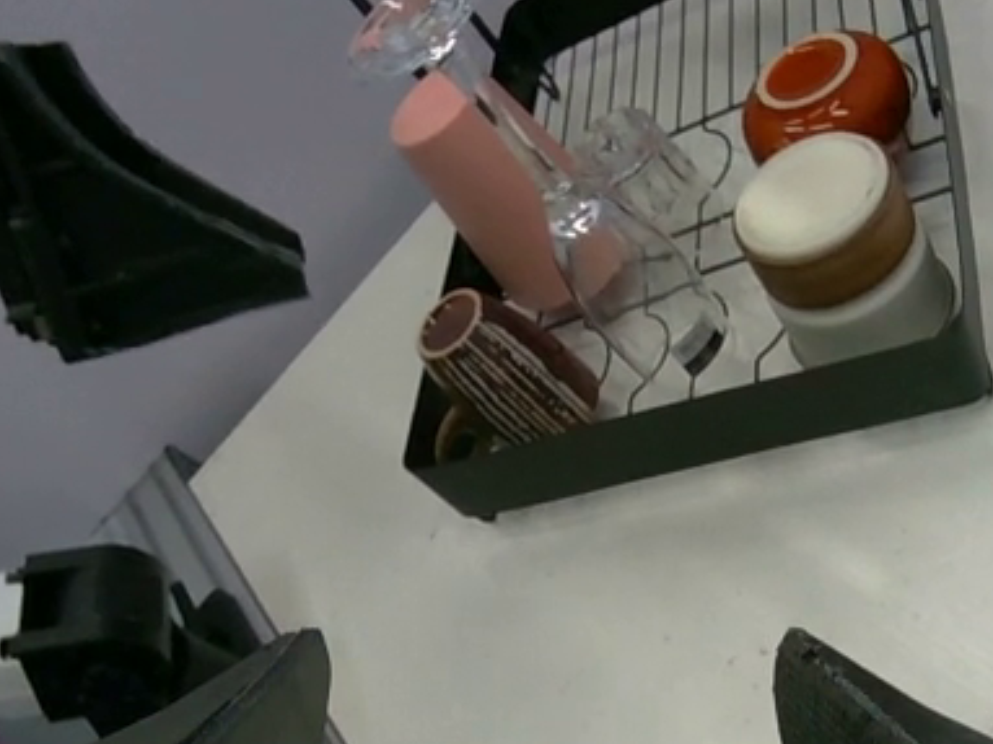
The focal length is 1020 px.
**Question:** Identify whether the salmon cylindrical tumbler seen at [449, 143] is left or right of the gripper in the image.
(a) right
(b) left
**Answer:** b

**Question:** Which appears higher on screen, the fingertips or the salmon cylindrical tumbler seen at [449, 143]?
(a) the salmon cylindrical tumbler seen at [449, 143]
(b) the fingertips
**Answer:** a

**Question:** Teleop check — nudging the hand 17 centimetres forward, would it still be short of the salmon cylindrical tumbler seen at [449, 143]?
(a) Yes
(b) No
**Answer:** a

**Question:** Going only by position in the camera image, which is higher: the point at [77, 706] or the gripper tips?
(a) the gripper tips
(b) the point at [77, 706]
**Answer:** a

